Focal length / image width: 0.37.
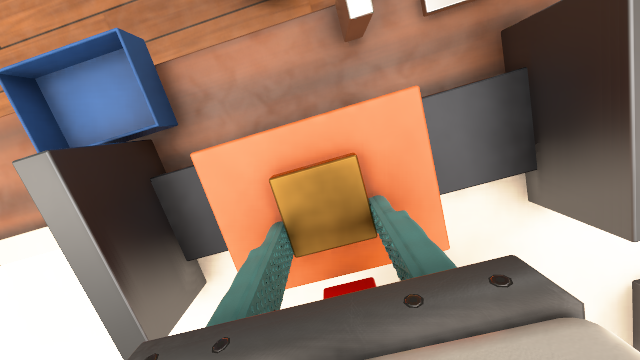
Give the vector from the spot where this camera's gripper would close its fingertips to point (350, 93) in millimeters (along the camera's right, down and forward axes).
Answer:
(25, -123, 84)

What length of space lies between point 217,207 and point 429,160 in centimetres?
15.2

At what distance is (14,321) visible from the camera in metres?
0.33

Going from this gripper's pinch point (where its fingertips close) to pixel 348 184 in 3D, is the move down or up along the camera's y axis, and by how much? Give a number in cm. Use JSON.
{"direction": "up", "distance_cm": 2.9}

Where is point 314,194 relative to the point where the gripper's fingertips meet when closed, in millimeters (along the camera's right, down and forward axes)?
(-11, -22, -17)

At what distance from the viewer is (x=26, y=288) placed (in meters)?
0.31

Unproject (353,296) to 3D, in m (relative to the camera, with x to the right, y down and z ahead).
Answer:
(0.009, 0.032, 0.069)

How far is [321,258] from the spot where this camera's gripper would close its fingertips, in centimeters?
2.8

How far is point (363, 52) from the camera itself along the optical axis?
0.844ft

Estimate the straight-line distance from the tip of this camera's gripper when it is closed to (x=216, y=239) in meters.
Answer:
0.15

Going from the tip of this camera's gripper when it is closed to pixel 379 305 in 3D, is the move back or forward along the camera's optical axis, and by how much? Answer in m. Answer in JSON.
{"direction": "back", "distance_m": 0.120}

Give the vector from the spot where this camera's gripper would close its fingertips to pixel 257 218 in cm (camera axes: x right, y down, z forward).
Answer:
(-5.3, -0.4, 0.0)

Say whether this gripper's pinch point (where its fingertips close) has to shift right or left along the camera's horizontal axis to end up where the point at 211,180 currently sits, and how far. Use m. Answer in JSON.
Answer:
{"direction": "left", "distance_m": 0.084}

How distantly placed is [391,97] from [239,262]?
0.525 ft

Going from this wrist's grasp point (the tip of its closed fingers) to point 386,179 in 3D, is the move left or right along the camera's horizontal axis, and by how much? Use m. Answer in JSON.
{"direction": "right", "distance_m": 0.038}

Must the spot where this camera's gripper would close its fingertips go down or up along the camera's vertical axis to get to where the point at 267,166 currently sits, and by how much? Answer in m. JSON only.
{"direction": "up", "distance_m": 0.041}

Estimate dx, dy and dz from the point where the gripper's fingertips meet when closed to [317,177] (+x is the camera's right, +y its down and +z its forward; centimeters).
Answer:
(-0.9, -3.4, -2.0)

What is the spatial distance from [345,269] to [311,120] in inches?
4.43

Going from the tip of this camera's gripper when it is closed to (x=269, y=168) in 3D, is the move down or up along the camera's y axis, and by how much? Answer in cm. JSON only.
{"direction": "up", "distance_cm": 4.0}

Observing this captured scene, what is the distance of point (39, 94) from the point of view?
267mm
